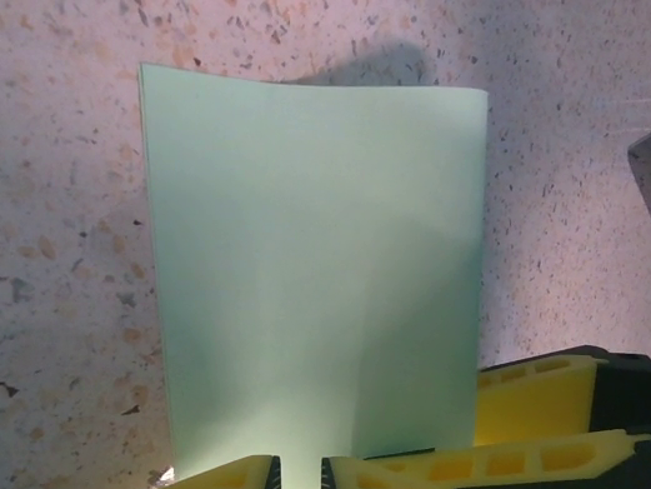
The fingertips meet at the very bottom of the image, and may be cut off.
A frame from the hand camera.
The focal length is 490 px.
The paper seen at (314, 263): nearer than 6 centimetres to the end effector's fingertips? Yes.
